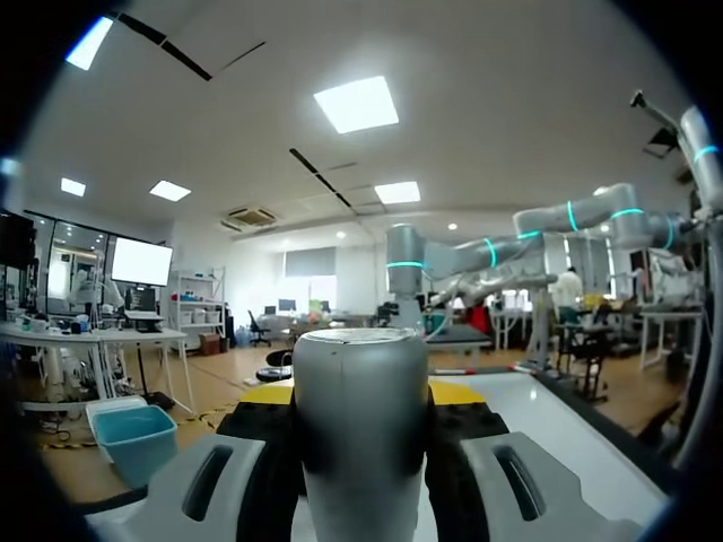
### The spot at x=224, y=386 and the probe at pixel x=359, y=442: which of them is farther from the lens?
The spot at x=224, y=386

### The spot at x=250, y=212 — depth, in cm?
380.8cm

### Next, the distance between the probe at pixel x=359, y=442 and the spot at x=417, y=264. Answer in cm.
58.4cm

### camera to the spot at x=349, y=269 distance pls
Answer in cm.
518.1cm

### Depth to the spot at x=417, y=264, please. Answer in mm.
626mm

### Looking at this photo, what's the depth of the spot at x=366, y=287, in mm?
5052mm

